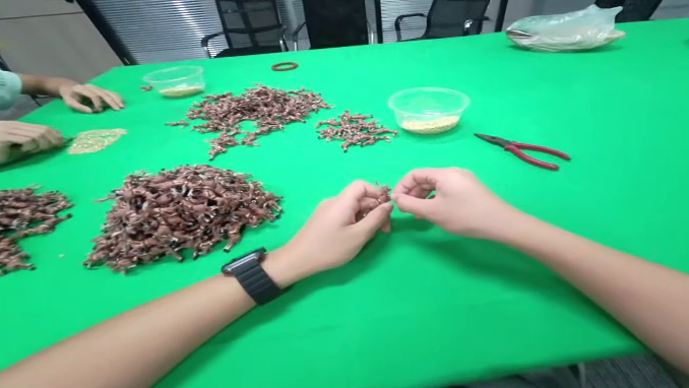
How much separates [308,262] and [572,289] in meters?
0.244

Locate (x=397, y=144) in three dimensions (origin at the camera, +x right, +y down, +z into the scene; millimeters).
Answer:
(89, -111, 517)

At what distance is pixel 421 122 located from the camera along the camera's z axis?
0.537 metres

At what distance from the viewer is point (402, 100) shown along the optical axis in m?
0.536

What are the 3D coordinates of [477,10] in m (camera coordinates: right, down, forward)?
(0.894, -1.644, 1.850)

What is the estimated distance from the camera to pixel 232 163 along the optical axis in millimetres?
541

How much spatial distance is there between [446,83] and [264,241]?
2.053ft

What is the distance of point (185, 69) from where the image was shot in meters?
0.798

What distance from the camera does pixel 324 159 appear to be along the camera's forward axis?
512 millimetres

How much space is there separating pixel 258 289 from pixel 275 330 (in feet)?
0.153

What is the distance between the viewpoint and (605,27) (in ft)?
2.373

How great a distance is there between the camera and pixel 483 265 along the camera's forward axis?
0.326 metres

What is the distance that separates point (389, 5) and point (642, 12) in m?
3.263

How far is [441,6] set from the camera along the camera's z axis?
189.1cm

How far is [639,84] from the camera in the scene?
0.575 m

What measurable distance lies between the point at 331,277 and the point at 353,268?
2.4cm

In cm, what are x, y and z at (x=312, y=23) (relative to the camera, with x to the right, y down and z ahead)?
(-22.1, -154.3, 199.1)

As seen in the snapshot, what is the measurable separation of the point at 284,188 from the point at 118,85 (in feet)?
2.783
